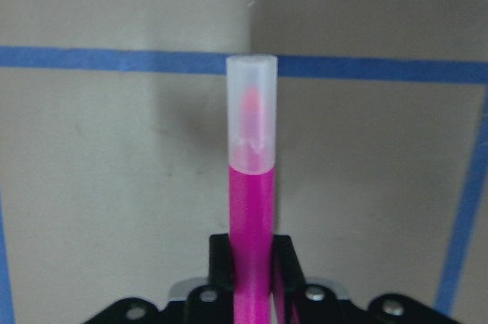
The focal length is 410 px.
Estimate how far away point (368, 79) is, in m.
0.185
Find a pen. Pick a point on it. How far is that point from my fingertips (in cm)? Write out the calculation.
Where the fingertips would meet: at (249, 260), depth ≈ 16.0 cm
Pen: at (252, 73), depth ≈ 13.6 cm
Ahead = object depth − fingertip depth = 13.6 − 16.0 = -2.4 cm
Right of the fingertips ≈ -0.1 cm
Down from the fingertips ≈ -7.0 cm
Distance = √(ahead² + right² + down²) = √((-2.4)² + (-0.1)² + (-7.0)²) = 7.4 cm
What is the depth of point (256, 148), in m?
0.140
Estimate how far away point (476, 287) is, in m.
0.211
